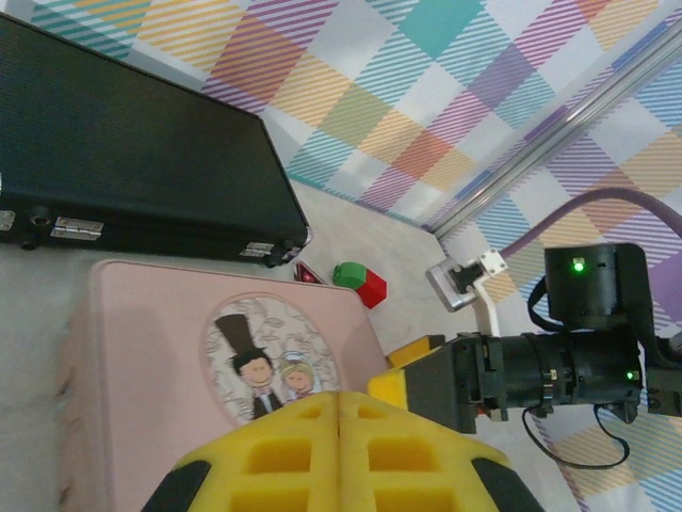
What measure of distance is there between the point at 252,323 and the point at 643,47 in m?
0.801

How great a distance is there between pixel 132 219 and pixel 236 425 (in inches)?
7.20

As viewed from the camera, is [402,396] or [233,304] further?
[233,304]

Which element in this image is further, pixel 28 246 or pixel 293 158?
pixel 293 158

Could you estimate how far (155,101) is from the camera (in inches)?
16.52

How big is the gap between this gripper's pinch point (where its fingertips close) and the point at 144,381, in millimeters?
178

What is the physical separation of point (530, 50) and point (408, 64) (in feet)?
0.668

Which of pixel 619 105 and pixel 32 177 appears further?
pixel 619 105

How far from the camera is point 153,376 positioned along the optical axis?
0.236 m

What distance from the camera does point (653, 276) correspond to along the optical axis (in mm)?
661

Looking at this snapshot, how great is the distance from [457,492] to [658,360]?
11.84 inches

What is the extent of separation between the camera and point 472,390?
284 mm

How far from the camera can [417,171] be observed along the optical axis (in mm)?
780

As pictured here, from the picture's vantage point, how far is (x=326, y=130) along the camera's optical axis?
2.080 feet

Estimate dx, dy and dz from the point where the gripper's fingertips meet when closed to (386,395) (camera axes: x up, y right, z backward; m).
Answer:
(-0.061, 0.035, -0.198)

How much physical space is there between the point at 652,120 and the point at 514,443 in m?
0.580

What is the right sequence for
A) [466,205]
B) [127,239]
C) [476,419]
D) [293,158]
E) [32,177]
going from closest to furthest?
[32,177] → [127,239] → [476,419] → [293,158] → [466,205]

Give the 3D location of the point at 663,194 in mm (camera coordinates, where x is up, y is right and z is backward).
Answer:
(102, 532, -670)

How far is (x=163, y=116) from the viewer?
0.414 m

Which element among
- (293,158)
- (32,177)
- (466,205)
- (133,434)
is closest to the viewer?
(133,434)

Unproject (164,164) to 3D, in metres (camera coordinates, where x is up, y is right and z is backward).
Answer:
(0.083, -0.153, -0.374)

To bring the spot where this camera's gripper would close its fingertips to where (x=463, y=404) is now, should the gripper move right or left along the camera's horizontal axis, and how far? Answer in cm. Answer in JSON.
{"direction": "right", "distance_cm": 8.5}

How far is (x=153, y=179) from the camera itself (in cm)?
35.4

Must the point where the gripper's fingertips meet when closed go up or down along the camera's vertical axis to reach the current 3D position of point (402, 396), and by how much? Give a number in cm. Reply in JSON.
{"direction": "down", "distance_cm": 5.9}

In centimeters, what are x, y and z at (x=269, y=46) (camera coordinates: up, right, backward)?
(25.6, -8.0, -50.4)

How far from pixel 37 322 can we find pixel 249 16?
1.255 feet

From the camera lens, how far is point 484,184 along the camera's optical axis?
2.852ft
